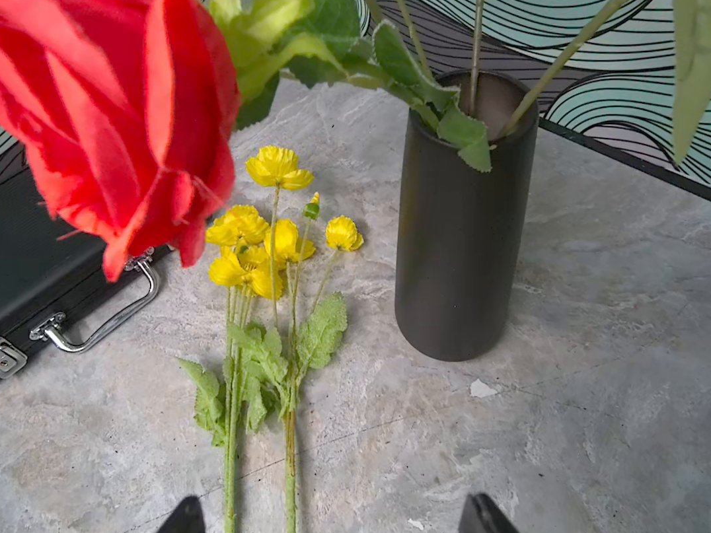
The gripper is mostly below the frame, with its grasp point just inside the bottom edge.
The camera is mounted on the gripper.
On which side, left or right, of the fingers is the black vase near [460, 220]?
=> right
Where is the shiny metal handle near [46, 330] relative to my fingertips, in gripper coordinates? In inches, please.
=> 10.8 inches to the left; 6.2 inches down; 11.7 inches forward
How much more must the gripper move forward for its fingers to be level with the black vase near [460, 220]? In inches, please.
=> approximately 7.8 inches
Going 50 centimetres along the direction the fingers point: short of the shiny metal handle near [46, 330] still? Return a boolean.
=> false
